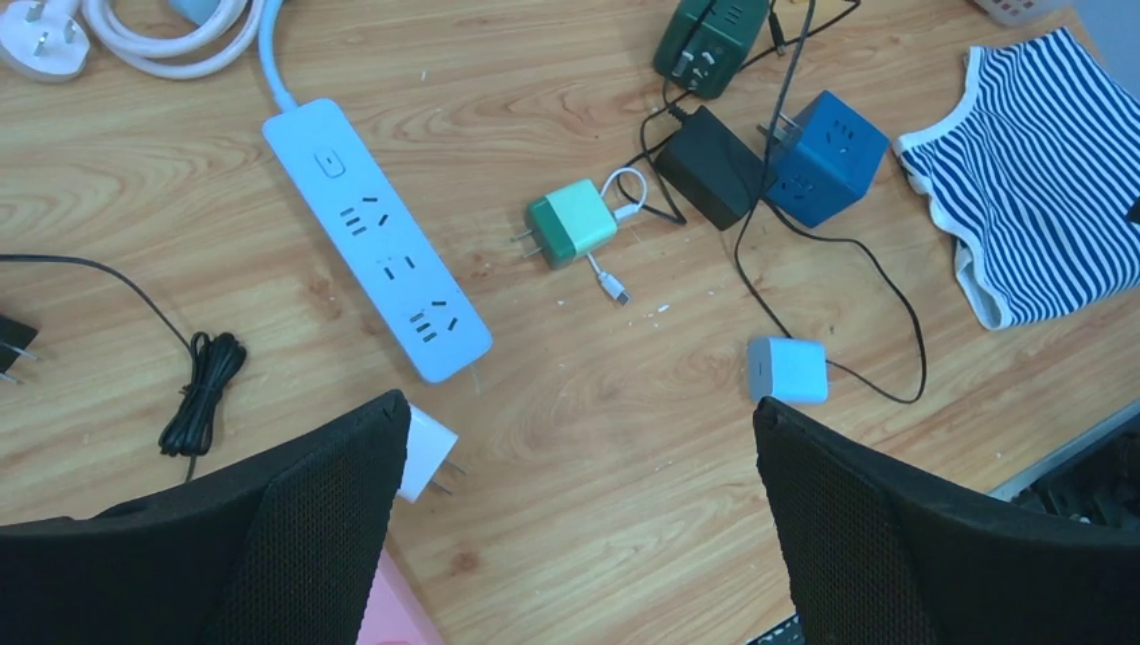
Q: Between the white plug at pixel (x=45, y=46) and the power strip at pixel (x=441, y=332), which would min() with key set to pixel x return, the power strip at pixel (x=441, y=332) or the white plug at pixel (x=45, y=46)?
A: the white plug
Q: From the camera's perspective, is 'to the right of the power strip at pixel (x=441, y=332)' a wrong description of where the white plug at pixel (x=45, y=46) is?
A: yes
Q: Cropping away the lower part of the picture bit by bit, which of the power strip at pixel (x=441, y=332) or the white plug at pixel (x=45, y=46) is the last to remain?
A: the white plug
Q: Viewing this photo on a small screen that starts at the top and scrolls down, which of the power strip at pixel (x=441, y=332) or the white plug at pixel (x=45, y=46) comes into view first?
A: the white plug
